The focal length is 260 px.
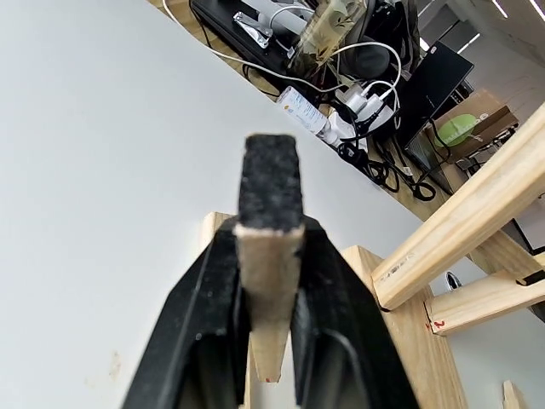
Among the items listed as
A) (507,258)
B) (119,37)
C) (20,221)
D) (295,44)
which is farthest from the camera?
(295,44)

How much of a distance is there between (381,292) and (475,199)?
0.123 meters

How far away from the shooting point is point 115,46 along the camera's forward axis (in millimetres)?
281

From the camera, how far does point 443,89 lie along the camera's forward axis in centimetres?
69.1

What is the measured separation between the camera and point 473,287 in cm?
28.4

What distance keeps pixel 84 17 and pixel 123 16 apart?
5.5cm

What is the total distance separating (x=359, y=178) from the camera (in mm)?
471

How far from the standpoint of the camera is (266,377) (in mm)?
110

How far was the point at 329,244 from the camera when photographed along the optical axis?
74 mm

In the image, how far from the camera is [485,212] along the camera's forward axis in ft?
0.616

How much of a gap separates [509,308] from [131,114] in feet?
1.355

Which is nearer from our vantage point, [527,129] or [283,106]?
[527,129]

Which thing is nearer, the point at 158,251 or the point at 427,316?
the point at 158,251

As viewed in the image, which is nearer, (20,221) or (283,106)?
(20,221)

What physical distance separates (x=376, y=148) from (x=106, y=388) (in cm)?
67.1

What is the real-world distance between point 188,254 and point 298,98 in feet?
1.099

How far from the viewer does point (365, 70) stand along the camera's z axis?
0.569 m

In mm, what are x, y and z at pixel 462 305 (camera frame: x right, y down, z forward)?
(212, 104, 286)

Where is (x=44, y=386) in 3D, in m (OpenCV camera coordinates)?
(-0.110, 0.085, 0.123)

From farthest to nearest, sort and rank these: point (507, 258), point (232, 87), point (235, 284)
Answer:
point (232, 87) > point (507, 258) > point (235, 284)

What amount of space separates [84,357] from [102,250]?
0.206 ft

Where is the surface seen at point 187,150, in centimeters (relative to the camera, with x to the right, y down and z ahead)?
(-8.4, -6.2, 26.1)

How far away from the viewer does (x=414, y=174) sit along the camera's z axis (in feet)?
2.358
